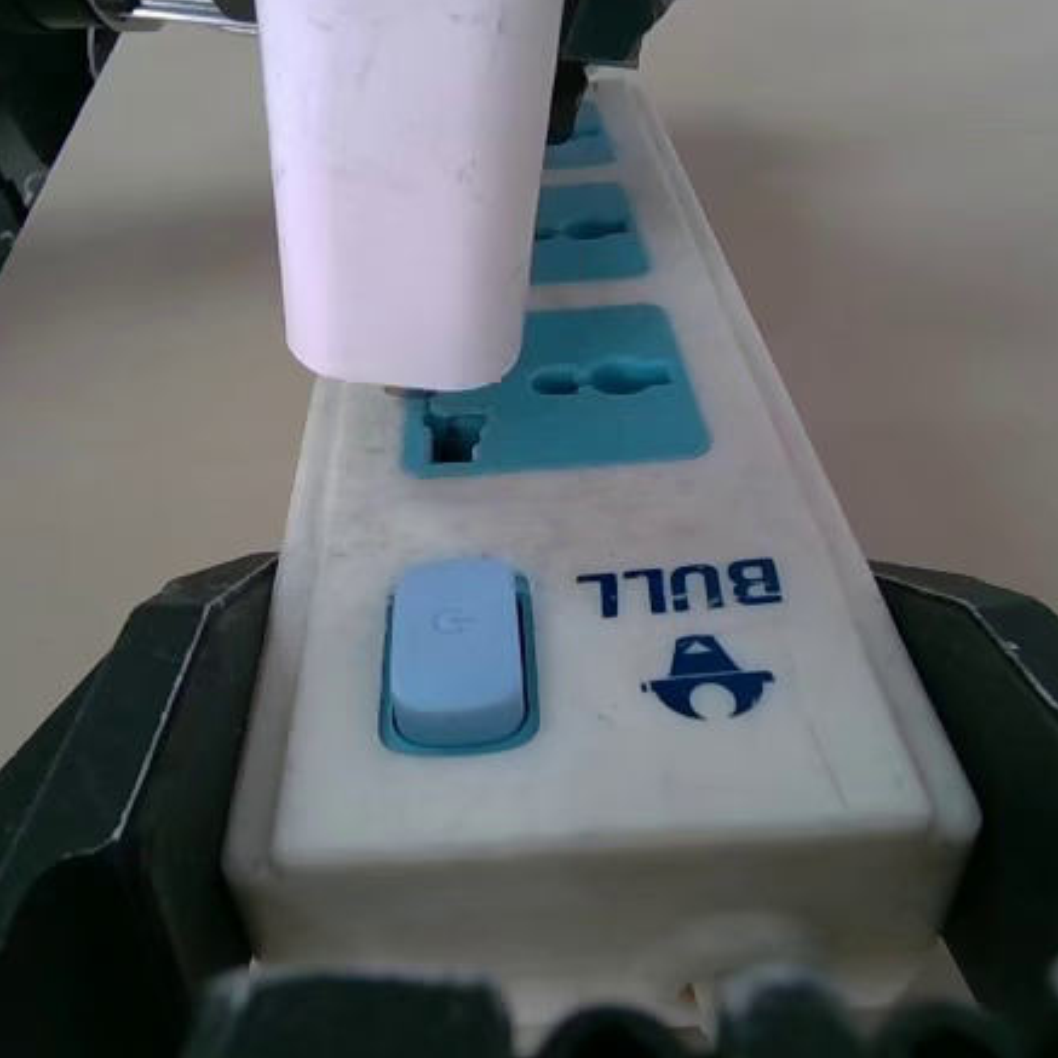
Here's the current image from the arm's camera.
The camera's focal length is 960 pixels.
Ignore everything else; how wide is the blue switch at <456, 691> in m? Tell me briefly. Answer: 0.011 m or so.
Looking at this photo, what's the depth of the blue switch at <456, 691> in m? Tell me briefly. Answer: Somewhere near 0.073 m.
